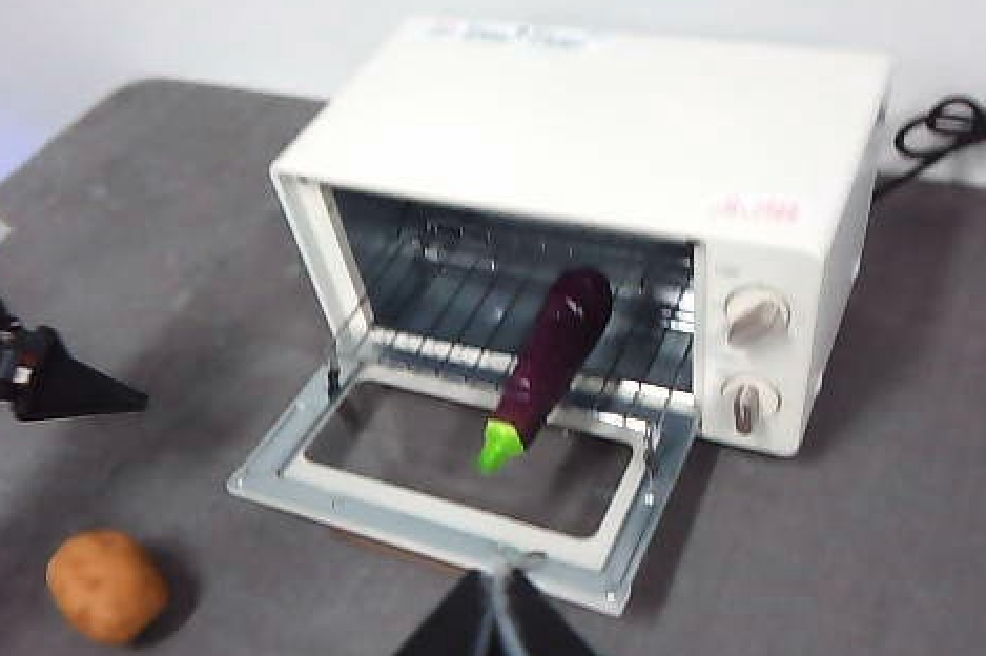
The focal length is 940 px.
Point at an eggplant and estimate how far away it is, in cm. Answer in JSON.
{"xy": [562, 337], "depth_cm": 60.6}
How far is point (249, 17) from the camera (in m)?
1.028
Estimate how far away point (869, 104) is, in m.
0.580
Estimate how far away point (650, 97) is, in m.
0.616
